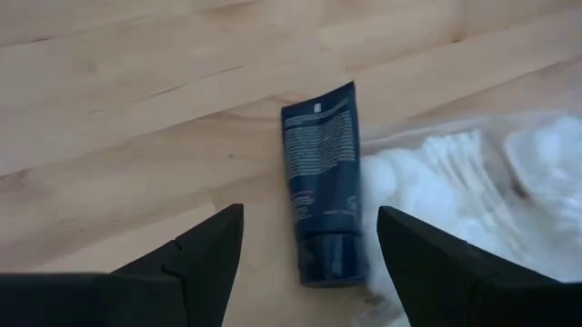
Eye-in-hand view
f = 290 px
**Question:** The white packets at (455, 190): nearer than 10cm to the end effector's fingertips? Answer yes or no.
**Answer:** yes

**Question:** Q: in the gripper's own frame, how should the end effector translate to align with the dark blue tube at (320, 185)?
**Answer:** right 0.3cm, then up 0.1cm

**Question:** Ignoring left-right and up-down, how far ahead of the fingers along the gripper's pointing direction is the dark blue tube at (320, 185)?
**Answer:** approx. 1.9cm

